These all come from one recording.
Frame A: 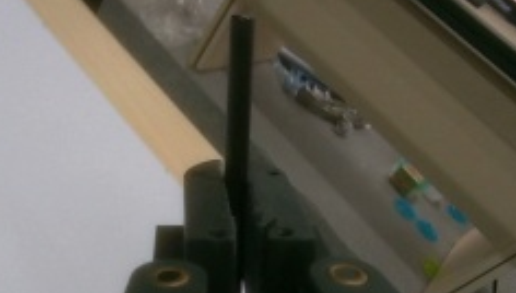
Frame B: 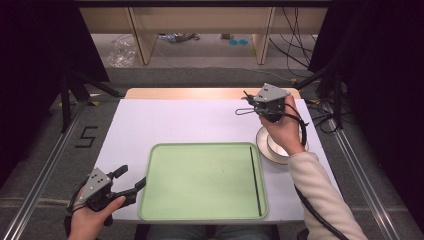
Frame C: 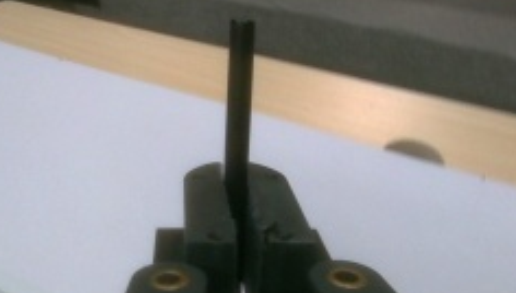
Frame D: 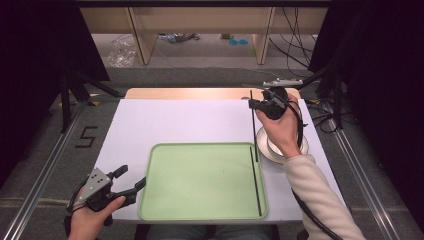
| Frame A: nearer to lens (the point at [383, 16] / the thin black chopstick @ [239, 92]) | The thin black chopstick @ [239, 92]. |
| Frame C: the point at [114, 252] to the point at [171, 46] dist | 0.27 meters. |
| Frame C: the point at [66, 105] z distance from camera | 0.43 meters. |
